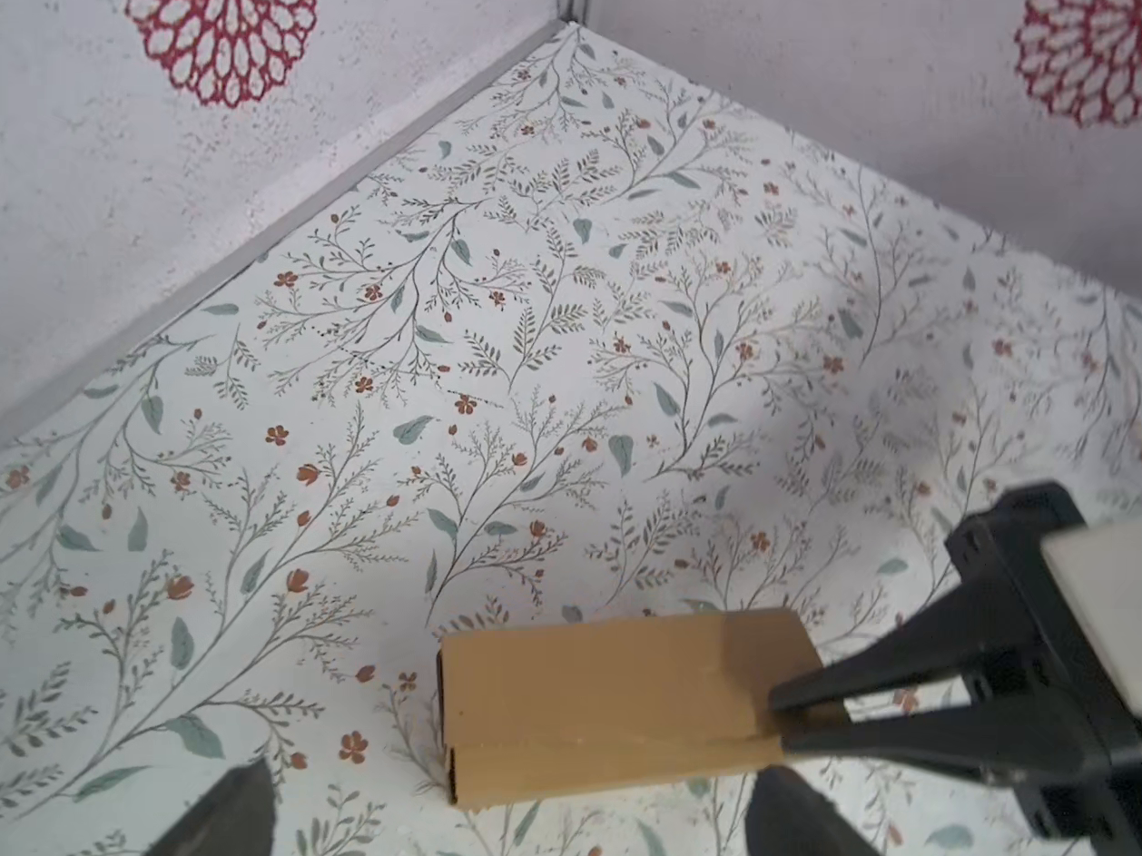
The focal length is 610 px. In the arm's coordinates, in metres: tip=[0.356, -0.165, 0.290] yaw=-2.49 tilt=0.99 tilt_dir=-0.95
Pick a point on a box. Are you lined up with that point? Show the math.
Box: pixel (581, 708)
Where the gripper would land if lowered straight down: (490, 815)
Gap right in the picture ~ 0.030 m
Gap up in the picture ~ 0.031 m
Picture right, in the arm's axes = (cos(yaw), sin(yaw)) = (cos(-2.49), sin(-2.49)) = (-0.795, -0.606)
Picture up, in the arm's axes = (-sin(yaw), cos(yaw)) = (0.606, -0.795)
Move = gap right * picture right + gap up * picture up = 0.030 * (-0.795, -0.606) + 0.031 * (0.606, -0.795) = (-0.005, -0.043) m
Goal = tip + move = (0.356, -0.165) + (-0.005, -0.043) = (0.351, -0.208) m
Distance to move = sqrt((-0.005)**2 + (-0.043)**2) = 0.043 m
Lined up (within 0.02 m)? 0.043 >= 0.02, so no
